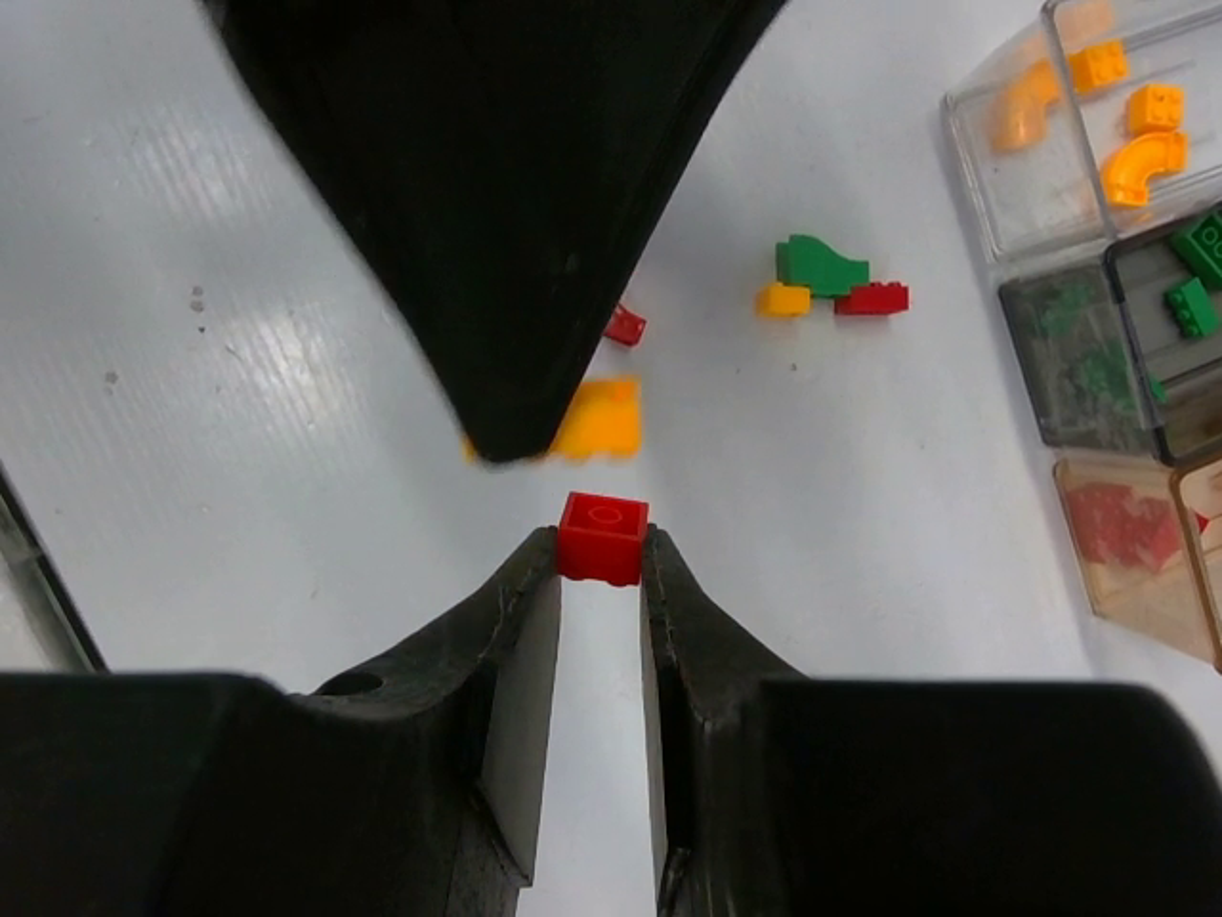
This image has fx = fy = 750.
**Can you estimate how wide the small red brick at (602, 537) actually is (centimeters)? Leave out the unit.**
1.6

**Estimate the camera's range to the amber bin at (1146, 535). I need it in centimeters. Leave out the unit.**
27.5

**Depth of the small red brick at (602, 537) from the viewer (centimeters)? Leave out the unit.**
13.5

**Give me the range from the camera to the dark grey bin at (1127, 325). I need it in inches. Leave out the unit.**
9.8

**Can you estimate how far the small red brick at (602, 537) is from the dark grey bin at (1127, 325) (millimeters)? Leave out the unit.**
214

